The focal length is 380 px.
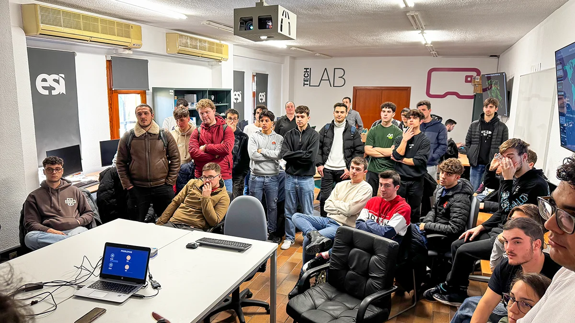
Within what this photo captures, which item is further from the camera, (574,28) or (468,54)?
(468,54)

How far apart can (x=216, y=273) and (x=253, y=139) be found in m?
2.35

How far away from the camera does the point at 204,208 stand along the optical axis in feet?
11.6

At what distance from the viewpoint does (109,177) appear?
14.4 feet

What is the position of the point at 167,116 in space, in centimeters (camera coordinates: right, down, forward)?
(-223, -84, 704)

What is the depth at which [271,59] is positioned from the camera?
36.2 feet

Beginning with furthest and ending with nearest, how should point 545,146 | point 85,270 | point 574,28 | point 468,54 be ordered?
point 468,54 > point 545,146 > point 574,28 > point 85,270

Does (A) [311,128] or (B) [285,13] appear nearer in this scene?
(B) [285,13]

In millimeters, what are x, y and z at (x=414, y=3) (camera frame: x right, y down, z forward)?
(1414, -1765, 4234)

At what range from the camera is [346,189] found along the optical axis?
389 cm

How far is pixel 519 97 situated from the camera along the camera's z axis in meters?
5.89

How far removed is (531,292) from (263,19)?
311 cm

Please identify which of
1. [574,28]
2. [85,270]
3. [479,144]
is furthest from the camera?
[479,144]

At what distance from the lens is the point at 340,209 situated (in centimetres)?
372

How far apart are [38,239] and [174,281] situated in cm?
189

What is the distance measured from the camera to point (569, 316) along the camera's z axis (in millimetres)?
952

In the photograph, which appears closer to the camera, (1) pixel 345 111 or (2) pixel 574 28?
(2) pixel 574 28

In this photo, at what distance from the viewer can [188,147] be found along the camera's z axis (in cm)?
498

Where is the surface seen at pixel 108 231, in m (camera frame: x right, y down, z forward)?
(-1.50, 0.59, 3.18)

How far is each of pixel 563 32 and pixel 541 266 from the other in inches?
113

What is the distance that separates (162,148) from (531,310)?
144 inches

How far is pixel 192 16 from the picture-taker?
5.38m

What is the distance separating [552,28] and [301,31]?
3553 mm
